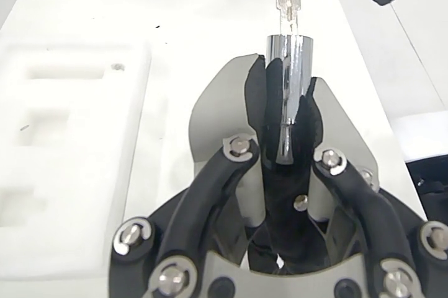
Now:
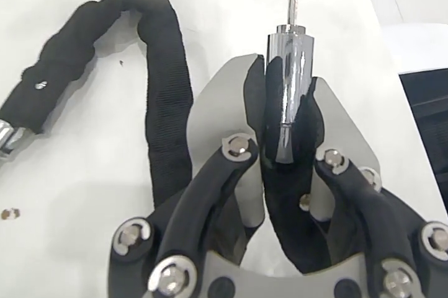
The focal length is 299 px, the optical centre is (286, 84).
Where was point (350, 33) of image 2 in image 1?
[369, 138]
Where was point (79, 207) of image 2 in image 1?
hidden
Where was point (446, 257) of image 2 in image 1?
on the gripper
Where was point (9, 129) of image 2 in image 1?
hidden
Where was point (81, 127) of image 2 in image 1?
hidden
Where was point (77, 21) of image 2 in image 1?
hidden
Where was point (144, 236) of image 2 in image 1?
on the gripper
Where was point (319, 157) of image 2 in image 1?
on the gripper
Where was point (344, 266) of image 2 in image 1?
on the gripper
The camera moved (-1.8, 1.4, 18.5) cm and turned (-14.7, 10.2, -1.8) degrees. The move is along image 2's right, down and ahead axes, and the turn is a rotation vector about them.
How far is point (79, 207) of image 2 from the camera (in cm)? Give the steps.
In image 1: hidden, so can't triangulate
Depth: about 16.2 cm
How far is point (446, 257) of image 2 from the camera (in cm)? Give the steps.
In image 1: it moves with the camera, so can't triangulate
Depth: about 6.6 cm
